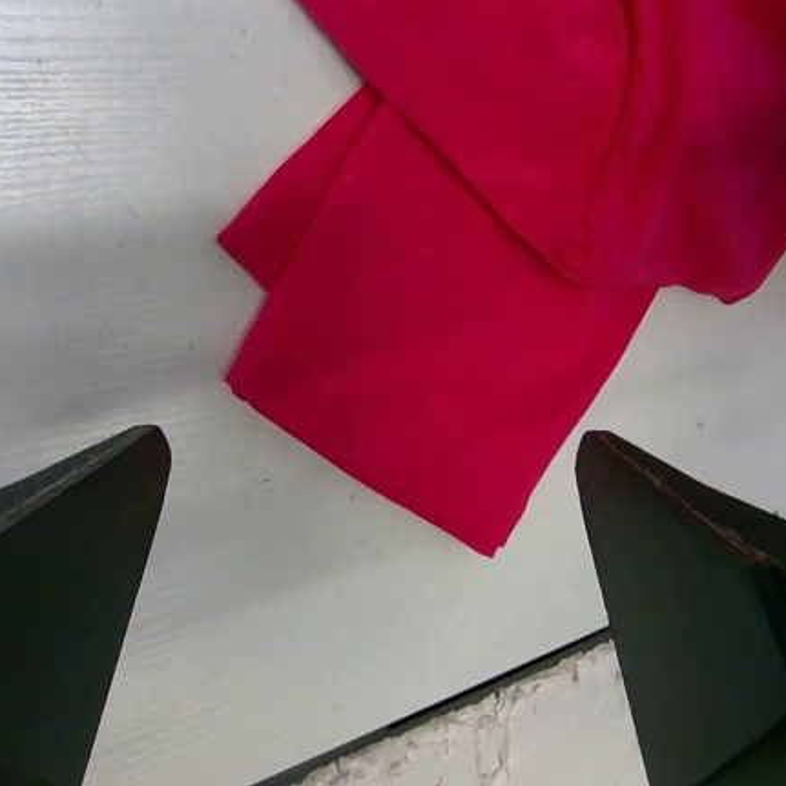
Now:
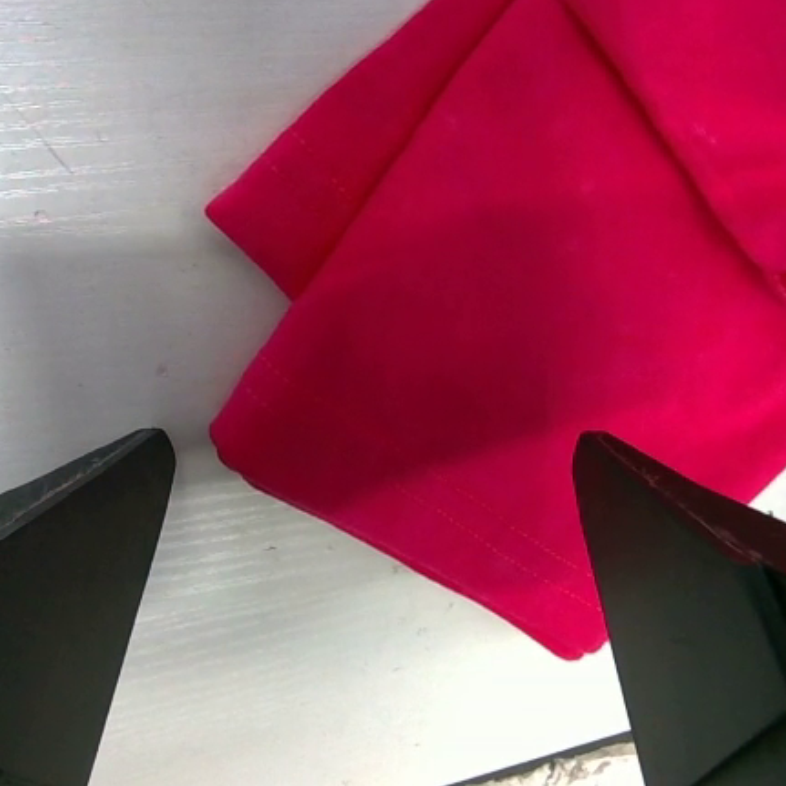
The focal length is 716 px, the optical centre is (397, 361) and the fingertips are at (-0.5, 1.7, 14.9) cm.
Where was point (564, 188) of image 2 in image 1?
[418, 215]
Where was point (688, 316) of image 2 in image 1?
[507, 291]
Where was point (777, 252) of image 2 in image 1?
[545, 240]
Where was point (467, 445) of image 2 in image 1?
[390, 386]
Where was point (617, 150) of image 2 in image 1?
[443, 191]
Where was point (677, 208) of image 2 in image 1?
[485, 224]
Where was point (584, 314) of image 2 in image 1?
[445, 293]
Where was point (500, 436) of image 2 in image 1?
[410, 380]
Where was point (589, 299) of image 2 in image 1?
[446, 284]
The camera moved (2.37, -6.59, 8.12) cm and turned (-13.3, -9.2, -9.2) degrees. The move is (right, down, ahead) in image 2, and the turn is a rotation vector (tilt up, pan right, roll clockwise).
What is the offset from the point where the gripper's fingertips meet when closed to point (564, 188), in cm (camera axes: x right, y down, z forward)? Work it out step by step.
Match in image 1: (418, 215)
Lens distortion: small
Corrected for the turn = (418, 215) rotated by (13.3, 9.2, 9.2) degrees = (581, 41)
Disparity in y = 41 - 188 = -147 px
Pixels from centre = 41 - 361 = -320 px
Depth = (focal length · move down - pixels from centre · move ahead) / disparity = (716 · (-6.59) - (-320) · 8.12) / (-147) = (-4718.44 - (-2598.4)) / (-147) = -2120.04 / (-147) = 14.4 cm
Right of the camera = (x - centre x) · depth / focal length = (564 - 397) · 14.4 / 716 = 3.4 cm
Down from the camera = (y - centre y) · depth / focal length = (188 - 361) · 14.4 / 716 = -3.5 cm
Offset = (right, down, depth) - fingertips = (3.4, -3.5, 14.4) - (-0.5, 1.7, 14.9) = (3.9, -5.2, -0.5) cm
Between the fingers? no
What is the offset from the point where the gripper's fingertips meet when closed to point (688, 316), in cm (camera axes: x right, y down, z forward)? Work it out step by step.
Match in image 1: (507, 291)
Lens distortion: small
Corrected for the turn = (507, 291) rotated by (13.3, 9.2, 9.2) degrees = (663, 140)
Disparity in y = 140 - 316 = -176 px
Pixels from centre = 140 - 361 = -221 px
Depth = (focal length · move down - pixels from centre · move ahead) / disparity = (716 · (-6.59) - (-221) · 8.12) / (-176) = (-4718.44 - (-1794.52)) / (-176) = -2923.92 / (-176) = 16.6 cm
Right of the camera = (x - centre x) · depth / focal length = (688 - 397) · 16.6 / 716 = 6.7 cm
Down from the camera = (y - centre y) · depth / focal length = (316 - 361) · 16.6 / 716 = -1.0 cm
Offset = (right, down, depth) - fingertips = (6.7, -1.0, 16.6) - (-0.5, 1.7, 14.9) = (7.2, -2.7, 1.7) cm
Between the fingers? no
